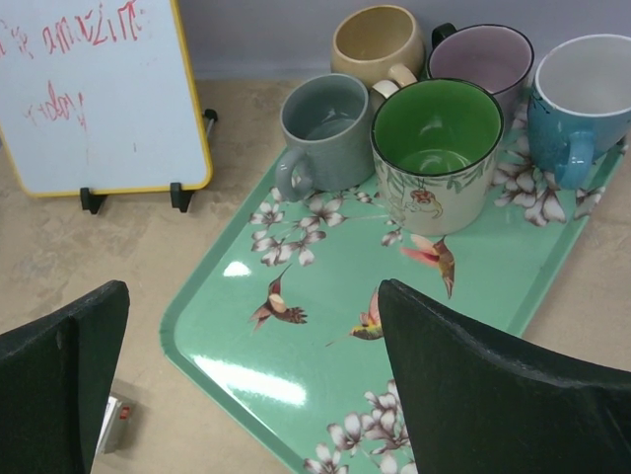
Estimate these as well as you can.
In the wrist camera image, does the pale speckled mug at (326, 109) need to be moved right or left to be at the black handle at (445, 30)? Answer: right
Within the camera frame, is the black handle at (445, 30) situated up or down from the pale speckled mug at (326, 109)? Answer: up
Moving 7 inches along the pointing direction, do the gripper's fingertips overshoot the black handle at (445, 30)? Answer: Nope.
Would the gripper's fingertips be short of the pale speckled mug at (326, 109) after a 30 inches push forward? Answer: Nope.
